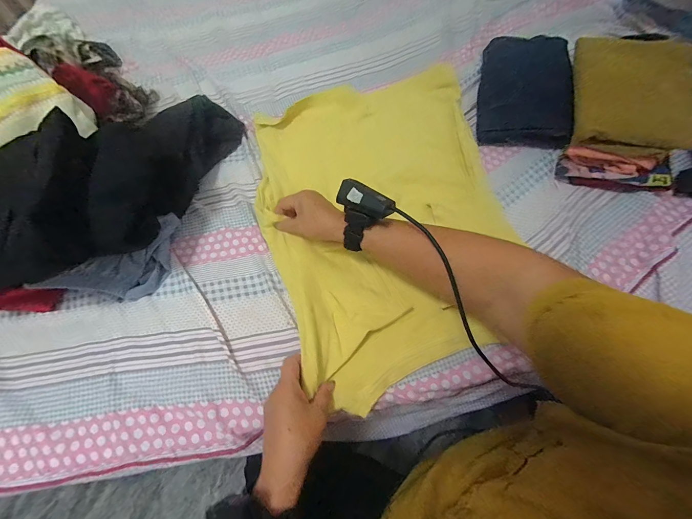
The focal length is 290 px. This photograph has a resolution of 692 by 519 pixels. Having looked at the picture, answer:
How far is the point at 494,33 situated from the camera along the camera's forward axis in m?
0.636

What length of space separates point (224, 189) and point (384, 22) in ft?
1.911

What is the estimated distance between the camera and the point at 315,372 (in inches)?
14.26

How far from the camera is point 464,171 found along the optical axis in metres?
0.500

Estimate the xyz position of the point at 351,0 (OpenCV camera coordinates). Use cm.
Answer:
(1.4, -67.5, 76.3)

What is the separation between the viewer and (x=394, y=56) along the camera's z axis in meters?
0.680

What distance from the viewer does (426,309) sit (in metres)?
0.400

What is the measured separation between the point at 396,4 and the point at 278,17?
299 mm

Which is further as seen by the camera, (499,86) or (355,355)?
(499,86)

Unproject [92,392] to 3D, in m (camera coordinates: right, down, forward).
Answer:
(-0.334, 0.175, 0.386)

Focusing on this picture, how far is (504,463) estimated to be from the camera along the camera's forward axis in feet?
1.003

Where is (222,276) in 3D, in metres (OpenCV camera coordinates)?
(-0.192, 0.026, 0.453)

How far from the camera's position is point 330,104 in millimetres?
584

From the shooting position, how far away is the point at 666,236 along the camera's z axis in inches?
15.66

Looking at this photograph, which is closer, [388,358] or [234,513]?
[234,513]

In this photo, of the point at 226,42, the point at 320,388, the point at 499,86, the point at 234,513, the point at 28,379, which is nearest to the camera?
the point at 234,513

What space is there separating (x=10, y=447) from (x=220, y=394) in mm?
258

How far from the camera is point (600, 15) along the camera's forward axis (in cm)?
62.2

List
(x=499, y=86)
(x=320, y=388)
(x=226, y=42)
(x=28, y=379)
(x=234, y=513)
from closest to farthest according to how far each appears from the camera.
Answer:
1. (x=234, y=513)
2. (x=320, y=388)
3. (x=28, y=379)
4. (x=499, y=86)
5. (x=226, y=42)

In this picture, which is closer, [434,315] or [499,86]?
[434,315]

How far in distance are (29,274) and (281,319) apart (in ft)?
1.007

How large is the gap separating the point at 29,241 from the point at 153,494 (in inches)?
29.93

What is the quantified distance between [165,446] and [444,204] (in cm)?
51.4
